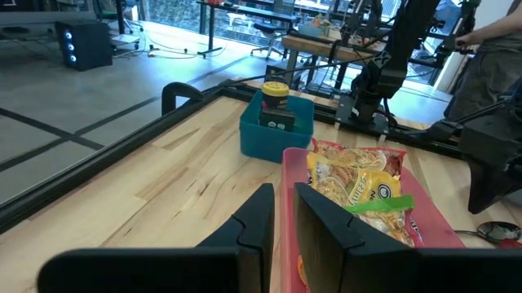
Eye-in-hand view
**With this view, which vertical direction should the gripper go to line up with the metal utensil at pixel <495, 232>?**
down

**Holding the gripper in place, does the metal utensil at pixel <495, 232> have to shift left to align with it horizontally?**
Yes.

**The metal utensil at pixel <495, 232>: which way does the teal bin at pixel <265, 141> have to move to get there, right or left?**
right

**To put the metal utensil at pixel <495, 232> at the teal bin at pixel <265, 141>, which way in the frame must it move? Answer with up or down.**
up

